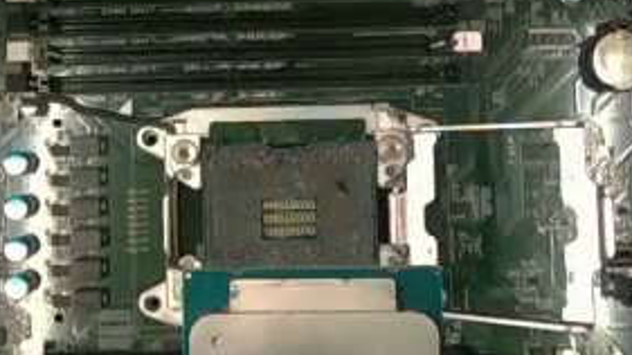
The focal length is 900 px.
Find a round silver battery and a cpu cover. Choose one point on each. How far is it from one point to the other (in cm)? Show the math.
Round silver battery: at (621, 57), depth ≈ 30.0 cm
Cpu cover: at (590, 189), depth ≈ 30.3 cm
Difference across the image ≈ 4.6 cm
Depth difference = 30.3 − 30.0 = 0.3 cm
Total distance = √(difference across the image² + depth difference²) = √(4.6² + 0.3²) = 4.6 cm
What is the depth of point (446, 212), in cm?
30.3
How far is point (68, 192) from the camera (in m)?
0.305
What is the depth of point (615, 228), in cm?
30.1
